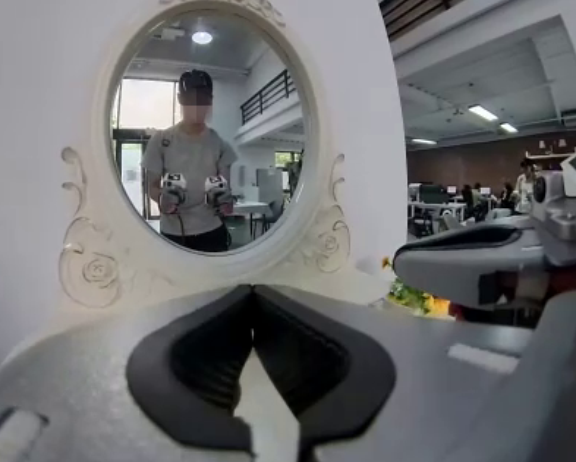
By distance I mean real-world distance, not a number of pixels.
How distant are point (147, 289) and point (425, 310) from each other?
0.568 meters

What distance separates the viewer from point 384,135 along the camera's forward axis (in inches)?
26.13

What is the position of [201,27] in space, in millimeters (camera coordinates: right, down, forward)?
(-180, -449, 334)

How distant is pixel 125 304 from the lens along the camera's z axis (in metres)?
0.364

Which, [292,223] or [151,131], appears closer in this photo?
[151,131]

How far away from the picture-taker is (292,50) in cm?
42.1

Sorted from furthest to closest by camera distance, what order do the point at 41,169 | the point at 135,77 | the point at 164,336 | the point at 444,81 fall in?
the point at 444,81 → the point at 135,77 → the point at 41,169 → the point at 164,336

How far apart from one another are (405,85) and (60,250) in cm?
393.7

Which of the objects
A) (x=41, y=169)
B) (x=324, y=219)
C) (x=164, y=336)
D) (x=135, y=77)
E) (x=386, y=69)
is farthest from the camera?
(x=386, y=69)

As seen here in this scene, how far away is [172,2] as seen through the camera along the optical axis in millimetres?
257

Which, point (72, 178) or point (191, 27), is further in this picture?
point (191, 27)

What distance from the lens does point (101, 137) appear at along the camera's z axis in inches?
10.72

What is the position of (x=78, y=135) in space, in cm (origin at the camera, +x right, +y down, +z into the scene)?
(-35.6, -14.7, 25.1)

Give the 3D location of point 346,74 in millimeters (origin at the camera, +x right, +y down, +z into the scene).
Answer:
(183, -431, 527)

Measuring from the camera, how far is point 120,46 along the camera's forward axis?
0.792 ft

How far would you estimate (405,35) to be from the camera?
196.5 cm

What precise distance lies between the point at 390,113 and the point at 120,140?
802mm

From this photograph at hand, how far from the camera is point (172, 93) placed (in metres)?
0.355

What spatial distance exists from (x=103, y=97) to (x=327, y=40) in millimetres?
576

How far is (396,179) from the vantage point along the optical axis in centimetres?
73.4

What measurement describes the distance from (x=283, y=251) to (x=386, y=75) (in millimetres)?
705

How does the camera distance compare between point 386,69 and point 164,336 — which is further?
point 386,69

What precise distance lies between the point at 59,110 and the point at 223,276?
1.469ft
